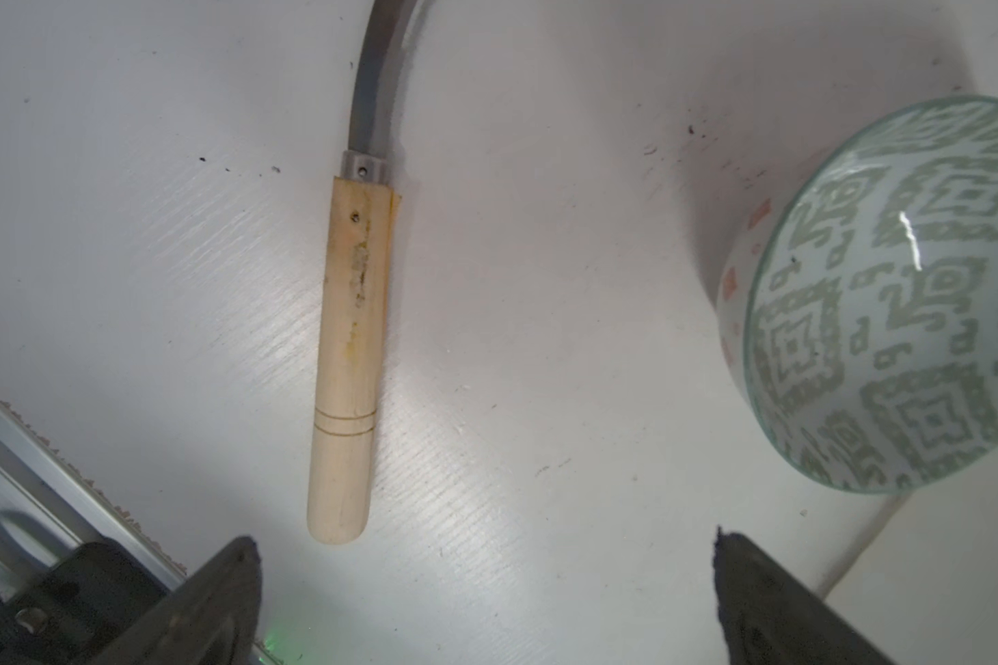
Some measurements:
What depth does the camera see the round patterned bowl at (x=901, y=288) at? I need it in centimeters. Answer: 18
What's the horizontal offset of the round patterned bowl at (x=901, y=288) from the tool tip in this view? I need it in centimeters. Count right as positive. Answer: 17
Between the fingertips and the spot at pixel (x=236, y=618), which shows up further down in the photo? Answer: the spot at pixel (x=236, y=618)
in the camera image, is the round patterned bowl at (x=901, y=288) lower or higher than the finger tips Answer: higher
